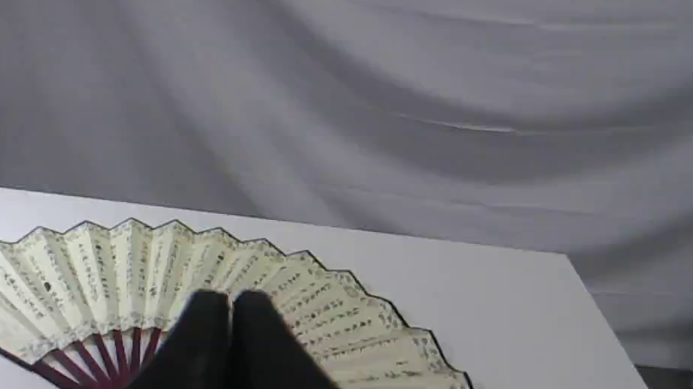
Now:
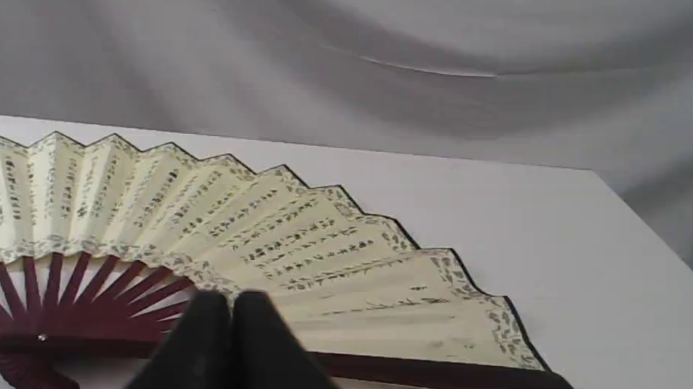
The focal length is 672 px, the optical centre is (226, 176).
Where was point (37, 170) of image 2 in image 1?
[118, 253]
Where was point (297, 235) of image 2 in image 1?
[313, 314]
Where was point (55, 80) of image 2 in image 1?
[119, 130]
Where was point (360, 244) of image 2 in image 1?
[361, 323]
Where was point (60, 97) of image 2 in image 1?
[123, 145]
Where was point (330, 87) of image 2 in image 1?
[364, 139]
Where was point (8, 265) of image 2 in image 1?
[103, 336]
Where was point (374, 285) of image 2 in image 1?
[368, 359]
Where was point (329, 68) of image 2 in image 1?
[362, 122]
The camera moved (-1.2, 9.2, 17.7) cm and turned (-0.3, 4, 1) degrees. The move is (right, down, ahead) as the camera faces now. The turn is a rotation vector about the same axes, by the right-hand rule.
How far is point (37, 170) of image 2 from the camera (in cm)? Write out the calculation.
In image 1: (118, 253)
Lens distortion: small
Without the rotation = (118, 253) rotated by (0.3, -4, -1) degrees = (71, 253)
Disparity in y = 253 − 170 = 83 px
Pixels from centre = 253 − 176 = 77 px
Depth = (focal length × move down − pixels from centre × move ahead) ÷ disparity = (672 × 9.2 − 77 × 17.7) ÷ 83 = (6182.4 − 1362.9) ÷ 83 = 4819.5 ÷ 83 = 58.1 cm
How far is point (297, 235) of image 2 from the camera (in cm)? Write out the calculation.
In image 1: (313, 314)
Lens distortion: small
Without the rotation = (313, 314) rotated by (0.3, -4, -1) degrees = (268, 308)
Disparity in y = 308 − 235 = 73 px
Pixels from centre = 308 − 176 = 132 px
Depth = (focal length × move down − pixels from centre × move ahead) ÷ disparity = (672 × 9.2 − 132 × 17.7) ÷ 73 = (6182.4 − 2336.4) ÷ 73 = 3846 ÷ 73 = 52.7 cm
